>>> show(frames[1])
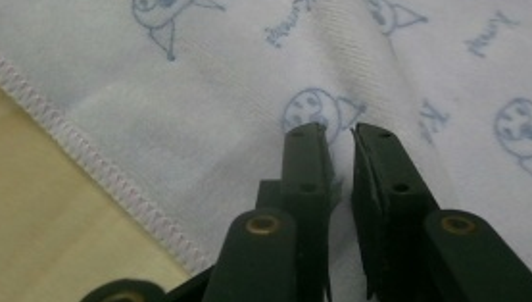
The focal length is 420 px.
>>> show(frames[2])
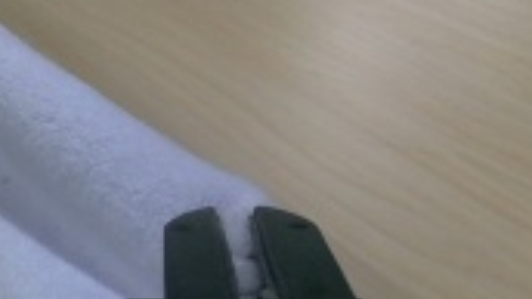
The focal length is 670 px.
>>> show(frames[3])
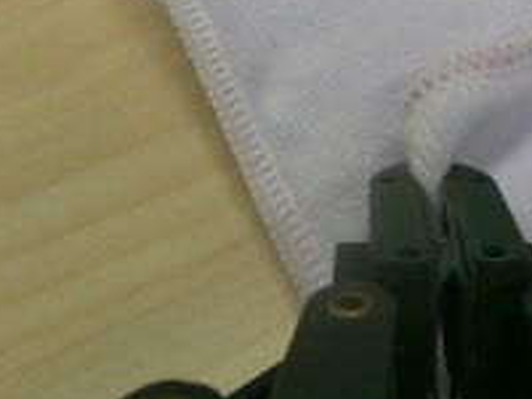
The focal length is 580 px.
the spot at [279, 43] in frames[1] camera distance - 139 millimetres.
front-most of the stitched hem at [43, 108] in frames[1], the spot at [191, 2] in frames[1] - The stitched hem at [43, 108] in frames[1].
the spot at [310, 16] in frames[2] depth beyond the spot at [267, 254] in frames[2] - 363 millimetres.
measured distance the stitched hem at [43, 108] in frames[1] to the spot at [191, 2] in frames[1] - 62 millimetres.
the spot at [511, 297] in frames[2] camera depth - 296 millimetres.
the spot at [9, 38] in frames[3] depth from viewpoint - 159 millimetres.
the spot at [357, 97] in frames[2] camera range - 396 millimetres.
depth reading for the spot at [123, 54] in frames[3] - 153 millimetres.
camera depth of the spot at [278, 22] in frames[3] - 141 millimetres.
